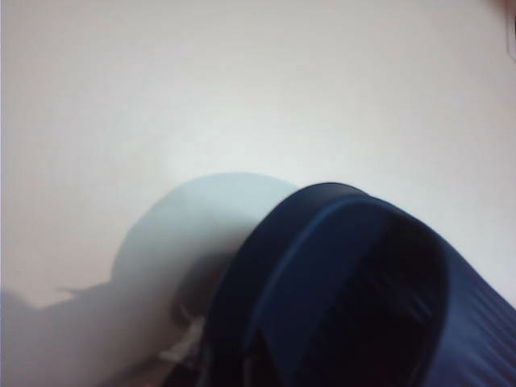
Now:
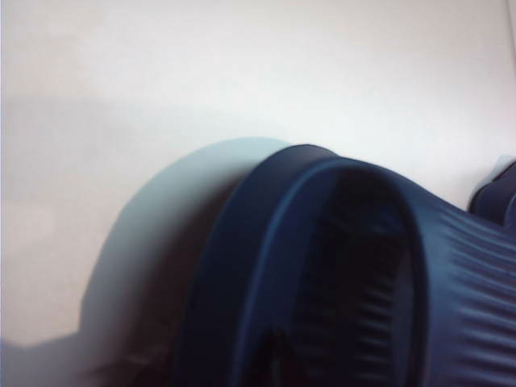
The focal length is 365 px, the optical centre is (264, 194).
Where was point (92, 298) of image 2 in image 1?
[125, 313]
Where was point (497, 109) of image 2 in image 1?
out of view
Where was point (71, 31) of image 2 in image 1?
[157, 138]
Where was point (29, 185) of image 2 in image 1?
[107, 224]
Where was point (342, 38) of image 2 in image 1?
[367, 161]
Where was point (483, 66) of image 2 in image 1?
out of view
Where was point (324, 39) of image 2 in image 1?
[349, 160]
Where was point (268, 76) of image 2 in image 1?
[294, 181]
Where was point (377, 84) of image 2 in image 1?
[404, 200]
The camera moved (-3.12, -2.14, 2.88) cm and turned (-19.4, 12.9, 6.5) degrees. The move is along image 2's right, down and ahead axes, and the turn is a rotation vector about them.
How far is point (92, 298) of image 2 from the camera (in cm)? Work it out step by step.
Same point in image 1: (125, 313)
Lens distortion: small
With the camera's turn undone = (125, 313) rotated by (19.4, -12.9, -6.5) degrees = (41, 212)
Parallax in y = 212 − 298 = -86 px
Pixels from centre = 212 − 194 = 18 px
Depth = (focal length × move down − pixels from centre × move ahead) / parallax = (365 × (-2.14) − 18 × 2.88) / (-86) = (-781.1 − 51.84) / (-86) = -832.94 / (-86) = 9.7 cm
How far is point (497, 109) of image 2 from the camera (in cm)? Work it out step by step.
Same point in image 1: out of view, so can't triangulate
Depth ≈ 35.5 cm
